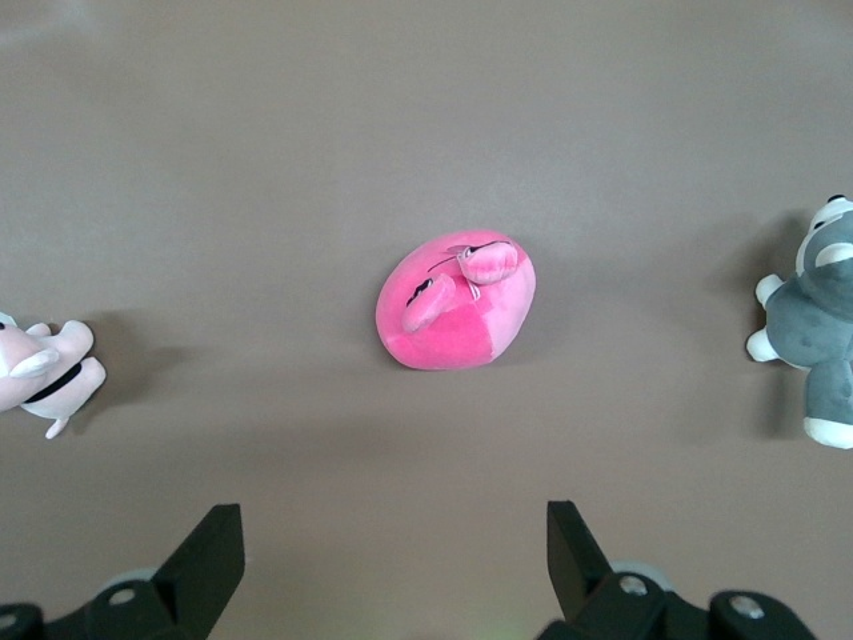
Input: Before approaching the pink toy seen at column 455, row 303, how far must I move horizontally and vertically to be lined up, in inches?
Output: Right 1.5 inches; up 1.5 inches
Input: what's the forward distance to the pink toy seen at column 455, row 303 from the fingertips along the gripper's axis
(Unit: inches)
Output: 13.7 inches
